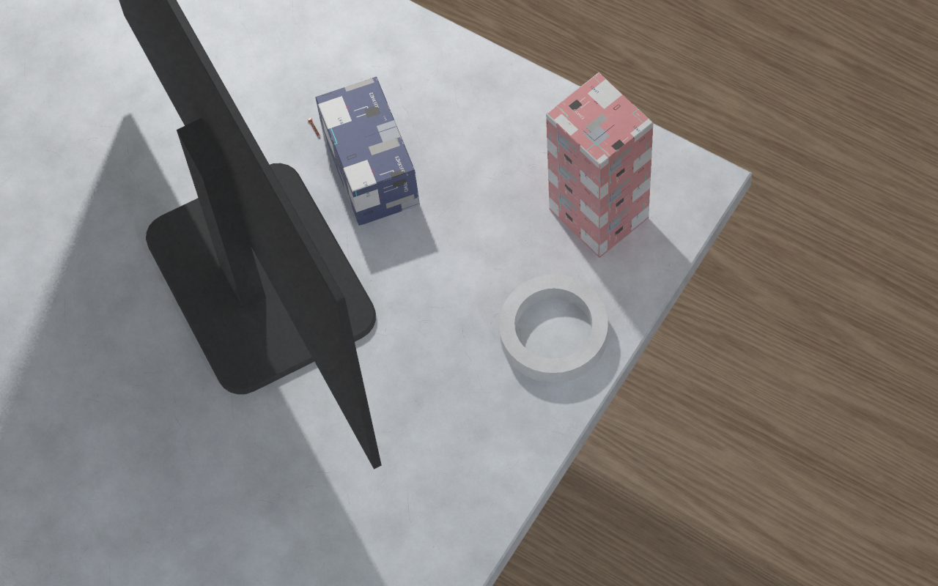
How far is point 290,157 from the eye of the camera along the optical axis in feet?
7.726

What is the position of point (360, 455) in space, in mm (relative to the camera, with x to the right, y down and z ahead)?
(-105, 157, 2204)

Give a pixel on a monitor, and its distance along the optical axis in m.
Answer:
(242, 221), 2.127 m

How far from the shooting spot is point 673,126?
319.1cm

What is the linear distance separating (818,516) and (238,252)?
1.059m

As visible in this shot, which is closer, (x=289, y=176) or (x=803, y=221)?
(x=289, y=176)

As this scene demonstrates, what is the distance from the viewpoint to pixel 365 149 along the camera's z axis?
226.9 cm

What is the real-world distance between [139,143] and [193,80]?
39.9 centimetres

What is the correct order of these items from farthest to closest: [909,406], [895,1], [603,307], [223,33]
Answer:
[895,1], [909,406], [223,33], [603,307]

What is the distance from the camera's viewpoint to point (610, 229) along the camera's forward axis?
7.388 ft

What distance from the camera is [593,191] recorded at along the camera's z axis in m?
2.175

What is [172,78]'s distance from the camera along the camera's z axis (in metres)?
2.150

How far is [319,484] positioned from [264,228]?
308 mm

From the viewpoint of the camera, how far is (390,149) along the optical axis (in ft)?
7.441

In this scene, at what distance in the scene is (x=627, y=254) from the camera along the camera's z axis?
2.287m

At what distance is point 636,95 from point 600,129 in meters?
1.097

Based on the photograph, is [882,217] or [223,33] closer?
[223,33]

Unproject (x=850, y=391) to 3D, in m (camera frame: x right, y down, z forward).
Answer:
(0.501, 0.129, 3.001)
